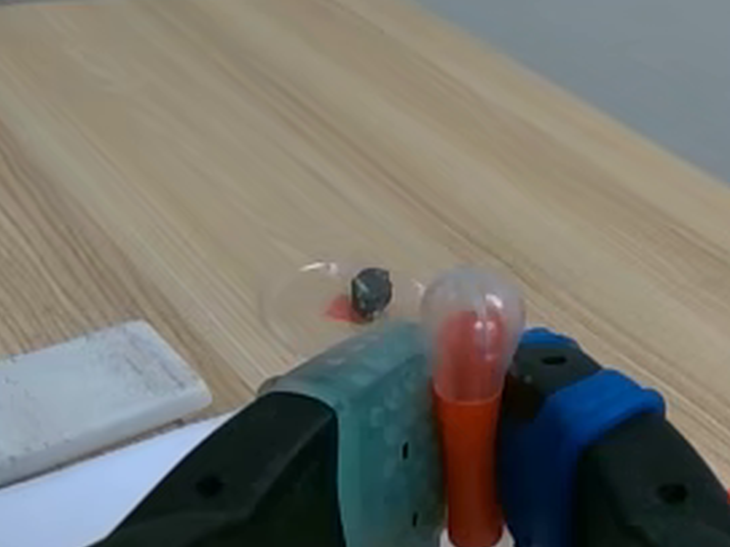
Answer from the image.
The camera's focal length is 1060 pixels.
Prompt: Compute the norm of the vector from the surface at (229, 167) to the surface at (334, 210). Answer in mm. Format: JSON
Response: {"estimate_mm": 78}

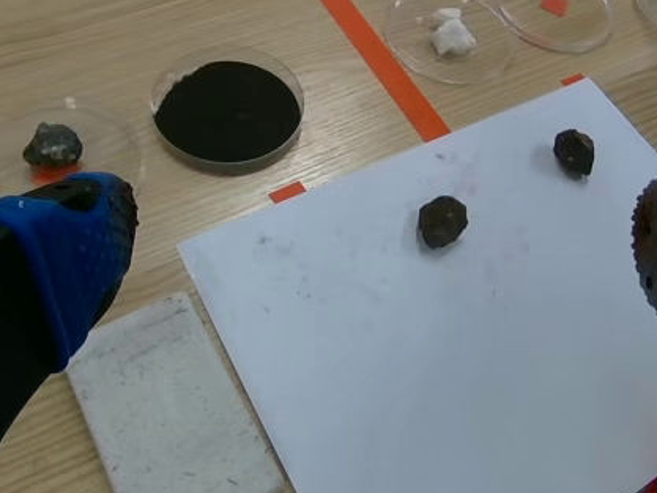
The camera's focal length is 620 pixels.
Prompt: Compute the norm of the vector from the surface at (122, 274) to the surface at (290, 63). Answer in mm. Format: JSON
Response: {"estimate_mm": 307}

